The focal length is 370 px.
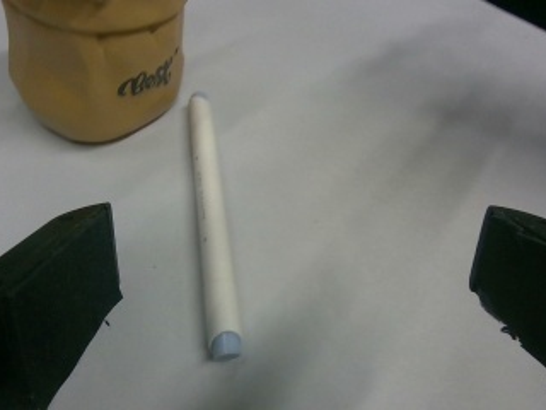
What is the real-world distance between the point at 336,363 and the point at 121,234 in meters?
0.105

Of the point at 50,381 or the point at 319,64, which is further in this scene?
the point at 319,64

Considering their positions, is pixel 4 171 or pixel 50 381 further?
pixel 4 171

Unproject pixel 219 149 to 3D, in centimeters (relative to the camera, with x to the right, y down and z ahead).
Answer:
(-3.0, -3.1, 20.4)

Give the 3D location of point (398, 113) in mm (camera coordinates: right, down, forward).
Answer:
(89, -65, 267)

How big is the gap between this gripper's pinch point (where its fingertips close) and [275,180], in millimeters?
89

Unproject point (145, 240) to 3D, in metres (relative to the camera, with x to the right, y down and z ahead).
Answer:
(-0.056, 0.015, 0.160)

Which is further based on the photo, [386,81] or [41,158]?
[386,81]

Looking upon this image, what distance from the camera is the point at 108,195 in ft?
0.554

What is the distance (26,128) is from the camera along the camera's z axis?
0.180m

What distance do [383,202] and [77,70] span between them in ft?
0.538

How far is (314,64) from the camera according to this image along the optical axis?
0.922 feet

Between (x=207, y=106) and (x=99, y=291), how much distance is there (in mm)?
149

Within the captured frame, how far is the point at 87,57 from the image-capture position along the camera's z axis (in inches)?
5.79

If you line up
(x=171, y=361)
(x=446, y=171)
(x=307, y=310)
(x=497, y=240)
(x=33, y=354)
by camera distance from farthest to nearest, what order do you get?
(x=446, y=171) > (x=307, y=310) > (x=171, y=361) > (x=497, y=240) > (x=33, y=354)

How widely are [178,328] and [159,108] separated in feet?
0.378

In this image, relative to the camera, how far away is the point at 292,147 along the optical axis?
8.62 inches

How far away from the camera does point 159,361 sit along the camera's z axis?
0.436 ft

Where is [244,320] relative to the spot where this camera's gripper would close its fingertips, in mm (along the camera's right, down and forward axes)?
(-17, 39, 36)

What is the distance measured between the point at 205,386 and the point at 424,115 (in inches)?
9.27

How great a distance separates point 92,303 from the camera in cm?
7.5

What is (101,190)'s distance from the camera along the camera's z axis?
0.170m

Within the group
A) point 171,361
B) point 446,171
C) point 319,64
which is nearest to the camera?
point 171,361

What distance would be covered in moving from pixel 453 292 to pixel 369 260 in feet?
0.145

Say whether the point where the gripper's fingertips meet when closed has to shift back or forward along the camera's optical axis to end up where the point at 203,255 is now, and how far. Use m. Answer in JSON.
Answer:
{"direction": "forward", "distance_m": 0.040}

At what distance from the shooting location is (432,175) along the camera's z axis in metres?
0.235

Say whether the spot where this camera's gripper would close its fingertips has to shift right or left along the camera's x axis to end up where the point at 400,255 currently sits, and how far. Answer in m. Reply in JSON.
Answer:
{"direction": "right", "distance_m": 0.059}
